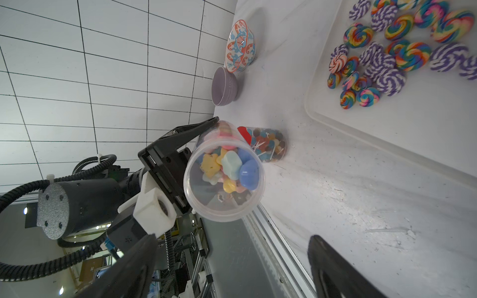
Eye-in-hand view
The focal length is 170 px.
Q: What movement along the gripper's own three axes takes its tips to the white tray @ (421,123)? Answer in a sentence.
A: The gripper-frame move from the fingertips to the white tray @ (421,123) is 21.6 cm to the right, 2.7 cm up and 12.2 cm forward.
